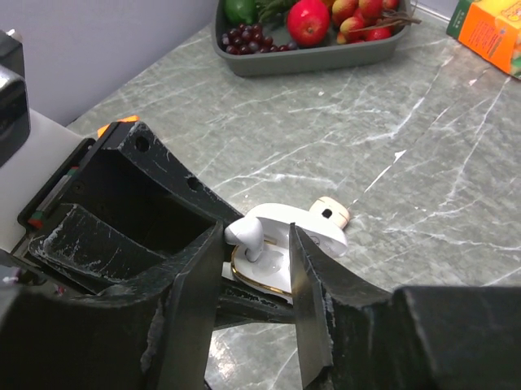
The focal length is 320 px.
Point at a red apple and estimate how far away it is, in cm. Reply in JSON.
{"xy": [308, 16], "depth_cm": 56.3}
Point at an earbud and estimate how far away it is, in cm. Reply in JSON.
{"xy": [245, 231], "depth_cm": 15.2}
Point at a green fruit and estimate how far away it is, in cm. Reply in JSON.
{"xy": [242, 14], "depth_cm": 62.5}
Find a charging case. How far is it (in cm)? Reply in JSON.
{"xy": [266, 275], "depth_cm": 15.4}
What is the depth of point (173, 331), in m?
0.07
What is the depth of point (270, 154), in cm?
52.7
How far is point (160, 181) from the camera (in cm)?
15.4
